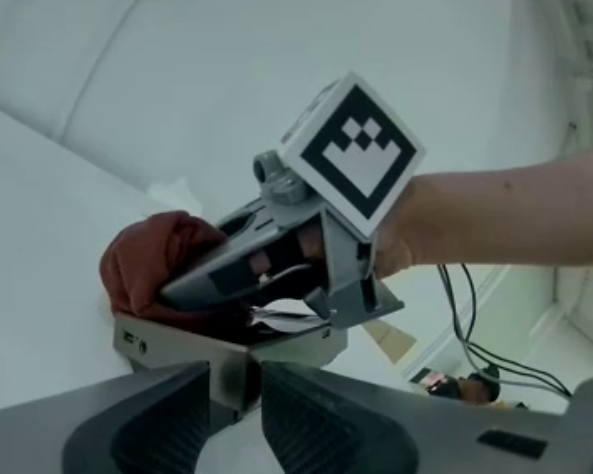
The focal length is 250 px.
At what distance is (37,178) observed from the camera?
9.05 inches

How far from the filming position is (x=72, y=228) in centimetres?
21.5

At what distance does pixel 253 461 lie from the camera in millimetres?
153

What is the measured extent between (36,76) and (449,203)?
0.74 metres

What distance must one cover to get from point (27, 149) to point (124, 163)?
0.22m

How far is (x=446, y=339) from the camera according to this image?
1332mm

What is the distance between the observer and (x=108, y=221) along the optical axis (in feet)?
0.92

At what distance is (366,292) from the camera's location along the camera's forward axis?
19.5cm

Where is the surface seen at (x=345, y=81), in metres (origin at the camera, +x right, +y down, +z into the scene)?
(0.029, -0.080, 0.124)

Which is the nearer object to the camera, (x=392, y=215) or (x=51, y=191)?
(x=392, y=215)

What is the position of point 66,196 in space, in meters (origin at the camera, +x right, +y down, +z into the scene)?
(-0.307, -0.059, 0.250)

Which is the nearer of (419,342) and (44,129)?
(44,129)

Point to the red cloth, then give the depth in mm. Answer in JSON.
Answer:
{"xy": [153, 257], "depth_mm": 137}

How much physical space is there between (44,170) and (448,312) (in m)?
1.58

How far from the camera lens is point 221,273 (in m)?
0.15

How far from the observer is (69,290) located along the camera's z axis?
0.502 feet

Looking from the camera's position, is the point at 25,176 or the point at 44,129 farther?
the point at 44,129

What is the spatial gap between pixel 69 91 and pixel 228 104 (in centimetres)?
36.5
